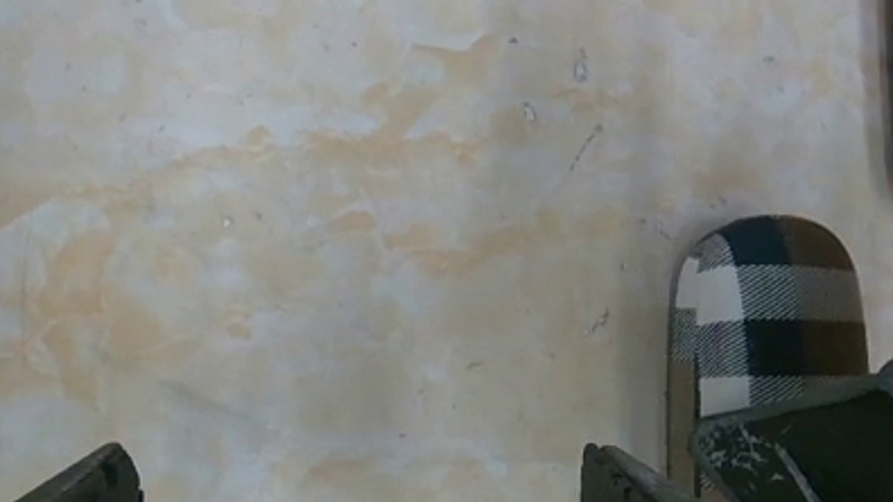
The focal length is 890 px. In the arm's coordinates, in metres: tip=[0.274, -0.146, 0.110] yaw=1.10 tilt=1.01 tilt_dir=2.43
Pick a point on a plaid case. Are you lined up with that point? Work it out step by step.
Plaid case: pixel (767, 322)
Going straight down, the gripper lands at: (241, 458)
Offset right in the image ≈ 0.149 m
Offset up in the image ≈ 0.039 m
Image right, in the arm's axes = (cos(yaw), sin(yaw)) = (cos(1.10), sin(1.10)) = (0.454, 0.891)
Image up, in the arm's axes = (-sin(yaw), cos(yaw)) = (-0.891, 0.454)
Move = offset right × image right + offset up × image up = 0.149 × (0.454, 0.891) + 0.039 × (-0.891, 0.454) = (0.033, 0.150) m
New position = tip + move = (0.274, -0.146) + (0.033, 0.150) = (0.307, 0.004) m
Distance to move = √(0.033² + 0.150²) = 0.154 m
Lined up (within 0.02 m)? 0.154 ≥ 0.02, so no
